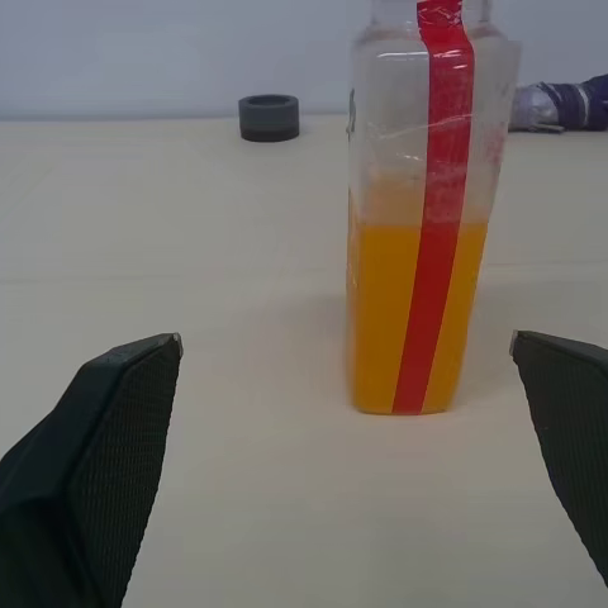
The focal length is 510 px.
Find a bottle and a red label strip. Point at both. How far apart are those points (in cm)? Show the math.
Bottle: at (436, 69), depth ≈ 13.9 cm
Red label strip: at (445, 37), depth ≈ 13.9 cm
Offset across the image ≈ 1.0 cm
Depth offset = 13.9 − 13.9 = 0.0 cm
Straight-line distance = √(offset across the image² + depth offset²) = √(1.0² + 0.0²) = 1.0 cm
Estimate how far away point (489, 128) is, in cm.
14.8
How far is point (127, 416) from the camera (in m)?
0.074
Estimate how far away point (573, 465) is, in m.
0.082
